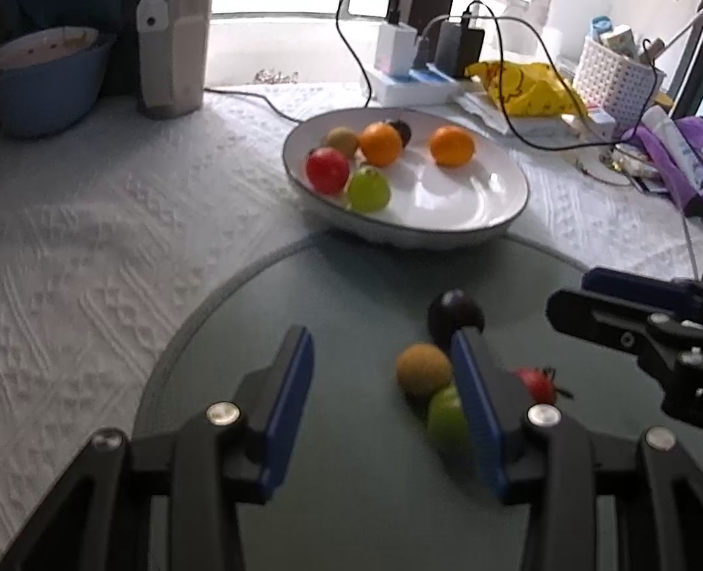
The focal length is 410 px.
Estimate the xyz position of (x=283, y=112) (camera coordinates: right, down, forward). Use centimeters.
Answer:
(-6.8, -16.6, 36.3)

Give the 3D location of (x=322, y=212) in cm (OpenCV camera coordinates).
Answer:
(-1.7, -4.2, 23.0)

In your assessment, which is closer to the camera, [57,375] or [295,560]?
[295,560]

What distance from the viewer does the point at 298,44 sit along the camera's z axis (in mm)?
1553

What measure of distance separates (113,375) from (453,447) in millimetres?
156

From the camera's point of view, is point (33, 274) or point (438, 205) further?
point (438, 205)

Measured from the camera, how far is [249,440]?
78 mm

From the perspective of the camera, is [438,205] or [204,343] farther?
[438,205]

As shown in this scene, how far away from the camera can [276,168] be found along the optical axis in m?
0.296

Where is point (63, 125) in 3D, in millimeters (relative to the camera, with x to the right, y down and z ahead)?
(-278, -140, 288)

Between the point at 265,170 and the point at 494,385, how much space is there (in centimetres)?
25.1

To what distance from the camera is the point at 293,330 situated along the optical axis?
0.117 metres

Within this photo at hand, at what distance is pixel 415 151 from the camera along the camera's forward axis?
323 mm

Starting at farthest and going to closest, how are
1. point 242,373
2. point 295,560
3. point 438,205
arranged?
point 438,205, point 242,373, point 295,560

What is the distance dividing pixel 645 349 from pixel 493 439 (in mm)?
77

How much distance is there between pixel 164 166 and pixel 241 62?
5.126 ft

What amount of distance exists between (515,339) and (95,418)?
0.710 ft

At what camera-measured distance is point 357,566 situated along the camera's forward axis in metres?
0.127

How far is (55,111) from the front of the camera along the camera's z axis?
26.7 centimetres

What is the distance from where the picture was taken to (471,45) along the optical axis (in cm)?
38.8

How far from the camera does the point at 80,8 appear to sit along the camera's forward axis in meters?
0.266

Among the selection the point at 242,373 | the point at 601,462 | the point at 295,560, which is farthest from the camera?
the point at 242,373

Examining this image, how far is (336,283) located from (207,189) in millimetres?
124
